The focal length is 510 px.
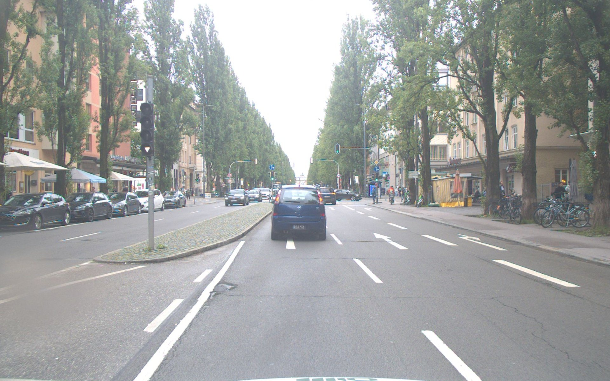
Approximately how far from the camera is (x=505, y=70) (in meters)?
20.8

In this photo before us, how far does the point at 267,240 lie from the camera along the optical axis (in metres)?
15.4

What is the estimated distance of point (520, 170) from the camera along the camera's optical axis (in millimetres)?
23393

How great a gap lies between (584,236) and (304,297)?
1229cm

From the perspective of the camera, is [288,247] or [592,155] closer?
[288,247]

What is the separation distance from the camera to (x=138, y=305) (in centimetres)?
667

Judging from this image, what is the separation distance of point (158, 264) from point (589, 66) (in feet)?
58.0

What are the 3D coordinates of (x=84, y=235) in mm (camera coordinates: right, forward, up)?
(-7716, 17581, -1575)

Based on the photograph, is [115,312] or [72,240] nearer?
[115,312]

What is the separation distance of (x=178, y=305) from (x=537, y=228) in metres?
16.4

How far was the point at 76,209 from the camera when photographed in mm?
24941

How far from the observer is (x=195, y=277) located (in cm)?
884

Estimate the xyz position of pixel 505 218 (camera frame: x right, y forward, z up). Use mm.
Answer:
(9114, 23900, -1397)

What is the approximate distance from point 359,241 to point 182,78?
48.1 metres

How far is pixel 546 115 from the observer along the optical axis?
1899cm

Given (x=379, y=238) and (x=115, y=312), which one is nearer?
(x=115, y=312)

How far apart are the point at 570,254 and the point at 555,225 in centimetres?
852

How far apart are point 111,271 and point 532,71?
18.0m

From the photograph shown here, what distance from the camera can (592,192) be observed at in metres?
18.0

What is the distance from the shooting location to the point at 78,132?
3403cm

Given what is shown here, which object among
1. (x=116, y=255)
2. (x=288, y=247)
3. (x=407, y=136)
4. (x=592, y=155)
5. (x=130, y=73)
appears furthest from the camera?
(x=407, y=136)

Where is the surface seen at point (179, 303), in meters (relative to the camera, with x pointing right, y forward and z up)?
(-1.75, 6.86, -1.48)

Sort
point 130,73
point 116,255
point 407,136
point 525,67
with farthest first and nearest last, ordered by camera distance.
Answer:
1. point 407,136
2. point 130,73
3. point 525,67
4. point 116,255
